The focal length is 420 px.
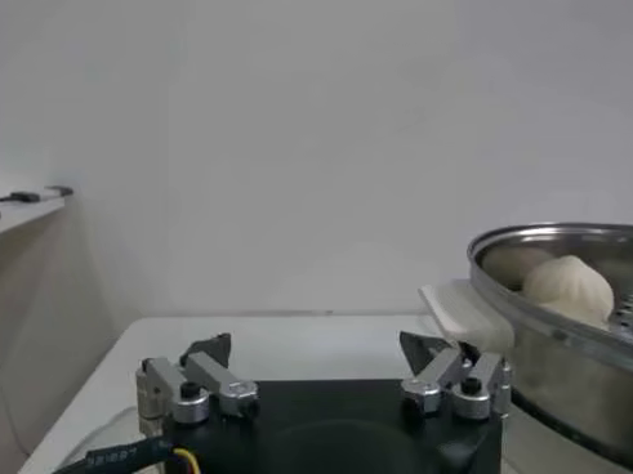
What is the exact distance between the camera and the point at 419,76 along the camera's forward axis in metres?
0.63

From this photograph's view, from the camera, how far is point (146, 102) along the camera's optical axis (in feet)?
2.06

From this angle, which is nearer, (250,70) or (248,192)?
(250,70)

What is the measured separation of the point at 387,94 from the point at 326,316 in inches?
14.42

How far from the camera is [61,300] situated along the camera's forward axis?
71.2 centimetres

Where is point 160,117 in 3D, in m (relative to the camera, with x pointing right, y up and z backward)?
(-0.239, 0.182, -0.636)

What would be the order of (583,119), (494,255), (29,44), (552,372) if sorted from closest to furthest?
(552,372)
(494,255)
(29,44)
(583,119)

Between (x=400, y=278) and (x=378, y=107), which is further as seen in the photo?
(x=400, y=278)

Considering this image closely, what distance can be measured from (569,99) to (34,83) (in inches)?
31.80

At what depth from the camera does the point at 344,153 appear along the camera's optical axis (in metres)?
0.66

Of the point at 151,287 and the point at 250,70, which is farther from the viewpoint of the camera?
the point at 151,287

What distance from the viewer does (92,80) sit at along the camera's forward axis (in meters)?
0.62

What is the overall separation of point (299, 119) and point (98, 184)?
0.34 m

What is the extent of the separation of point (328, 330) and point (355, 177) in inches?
9.71

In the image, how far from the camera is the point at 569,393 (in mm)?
255

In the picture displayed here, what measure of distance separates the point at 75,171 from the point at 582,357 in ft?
2.28

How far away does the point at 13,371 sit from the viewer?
0.74 m

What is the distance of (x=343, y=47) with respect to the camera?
61.8 centimetres

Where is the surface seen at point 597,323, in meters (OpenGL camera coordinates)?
(0.257, -0.080, -0.397)

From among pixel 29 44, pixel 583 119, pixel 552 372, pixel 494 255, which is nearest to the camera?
pixel 552 372

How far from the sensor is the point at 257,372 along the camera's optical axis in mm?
564

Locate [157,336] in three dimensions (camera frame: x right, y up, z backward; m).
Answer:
(-0.248, -0.156, -0.646)

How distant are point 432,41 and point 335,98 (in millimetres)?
159
